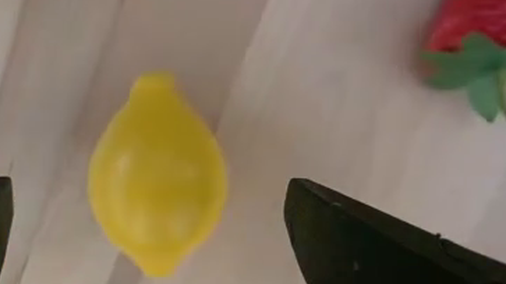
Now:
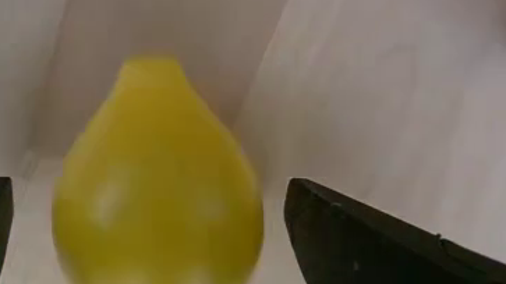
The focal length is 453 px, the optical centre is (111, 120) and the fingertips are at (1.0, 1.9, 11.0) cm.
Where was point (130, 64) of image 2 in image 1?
[143, 77]
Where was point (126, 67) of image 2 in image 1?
[140, 79]
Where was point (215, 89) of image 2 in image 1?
[202, 102]
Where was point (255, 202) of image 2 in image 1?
[223, 168]
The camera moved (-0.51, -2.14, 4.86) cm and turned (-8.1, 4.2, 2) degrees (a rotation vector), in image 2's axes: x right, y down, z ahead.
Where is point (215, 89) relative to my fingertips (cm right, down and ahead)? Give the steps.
In image 1: (202, 102)
Lens distortion: small
Without the rotation = (202, 102) rotated by (8.1, -4.2, -2) degrees = (167, 35)
Disparity in y = 35 - 89 = -54 px
Pixels from centre = 35 - 120 = -85 px
Depth = (focal length * move down - pixels from centre * move ahead) / disparity = (453 * (-2.14) - (-85) * 4.86) / (-54) = (-969.42 - (-413.1)) / (-54) = -556.32 / (-54) = 10.3 cm
Right of the camera = (x - centre x) * depth / focal length = (215 - 111) * 10.3 / 453 = 2.4 cm
Down from the camera = (y - centre y) * depth / focal length = (89 - 120) * 10.3 / 453 = -0.7 cm
From the fingertips = (right, down, depth) - fingertips = (2.4, -0.7, 10.3) - (1.0, 1.9, 11.0) = (1.4, -2.6, -0.7) cm
Would the fingertips close on that exact spot? no
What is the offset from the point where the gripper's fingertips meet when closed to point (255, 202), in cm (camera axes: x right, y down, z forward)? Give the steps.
In image 1: (223, 168)
Lens distortion: small
Without the rotation = (223, 168) rotated by (8.1, -4.2, -2) degrees = (188, 100)
Disparity in y = 100 - 202 = -102 px
Pixels from centre = 100 - 120 = -20 px
Depth = (focal length * move down - pixels from centre * move ahead) / disparity = (453 * (-2.14) - (-20) * 4.86) / (-102) = (-969.42 - (-97.2)) / (-102) = -872.22 / (-102) = 8.6 cm
Right of the camera = (x - centre x) * depth / focal length = (255 - 111) * 8.6 / 453 = 2.7 cm
Down from the camera = (y - centre y) * depth / focal length = (202 - 120) * 8.6 / 453 = 1.6 cm
From the fingertips = (right, down, depth) - fingertips = (2.7, 1.6, 8.6) - (1.0, 1.9, 11.0) = (1.7, -0.3, -2.4) cm
Would the fingertips close on that exact spot? maybe
